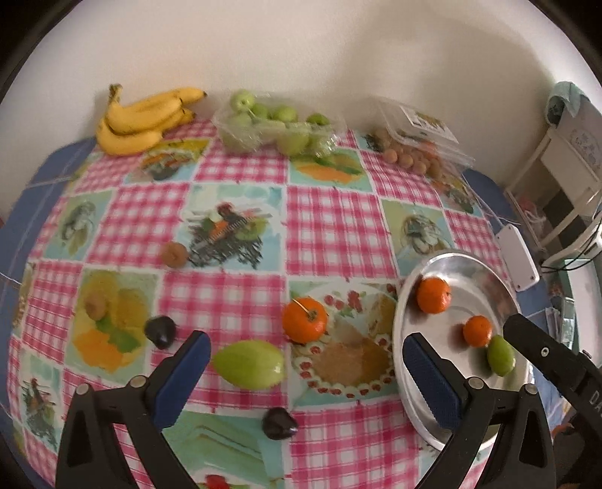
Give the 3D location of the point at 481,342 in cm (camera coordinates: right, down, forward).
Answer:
(19.5, 8.5, 18.9)

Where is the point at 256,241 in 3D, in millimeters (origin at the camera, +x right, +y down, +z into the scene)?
(-50, -23, 232)

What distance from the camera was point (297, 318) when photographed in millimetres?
170

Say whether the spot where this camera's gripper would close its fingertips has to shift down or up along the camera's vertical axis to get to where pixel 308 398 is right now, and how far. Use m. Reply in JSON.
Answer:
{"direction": "down", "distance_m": 0.076}

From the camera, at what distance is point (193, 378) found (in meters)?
0.083

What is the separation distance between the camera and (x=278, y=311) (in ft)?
0.659

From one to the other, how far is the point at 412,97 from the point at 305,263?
0.396 m

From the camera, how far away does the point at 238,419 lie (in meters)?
0.149

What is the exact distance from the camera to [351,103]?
0.350 metres

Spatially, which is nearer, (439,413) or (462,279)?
(439,413)

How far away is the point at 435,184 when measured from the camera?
0.350 meters

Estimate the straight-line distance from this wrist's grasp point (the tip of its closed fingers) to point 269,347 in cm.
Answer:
4.4

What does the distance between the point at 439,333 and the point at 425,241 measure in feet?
0.395

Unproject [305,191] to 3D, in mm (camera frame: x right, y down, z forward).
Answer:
(1, -90, 276)

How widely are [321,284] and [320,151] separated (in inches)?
7.41

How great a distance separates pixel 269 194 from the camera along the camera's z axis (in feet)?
0.868

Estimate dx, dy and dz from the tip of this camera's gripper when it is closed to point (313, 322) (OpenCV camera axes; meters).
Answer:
(0.007, 0.009, 0.040)

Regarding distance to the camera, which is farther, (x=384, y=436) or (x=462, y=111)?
(x=462, y=111)

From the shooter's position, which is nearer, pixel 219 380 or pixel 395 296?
pixel 219 380

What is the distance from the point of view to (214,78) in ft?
0.943

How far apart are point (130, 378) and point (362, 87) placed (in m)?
0.529

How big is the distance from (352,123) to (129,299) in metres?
0.457

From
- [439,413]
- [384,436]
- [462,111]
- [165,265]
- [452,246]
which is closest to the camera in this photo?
[439,413]

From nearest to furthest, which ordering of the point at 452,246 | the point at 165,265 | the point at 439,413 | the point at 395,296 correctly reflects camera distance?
the point at 439,413 → the point at 165,265 → the point at 395,296 → the point at 452,246

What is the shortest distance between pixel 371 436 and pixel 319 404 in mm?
59

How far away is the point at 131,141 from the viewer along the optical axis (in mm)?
258

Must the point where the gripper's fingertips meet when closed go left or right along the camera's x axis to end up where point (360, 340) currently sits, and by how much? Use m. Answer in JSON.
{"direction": "right", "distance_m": 0.051}
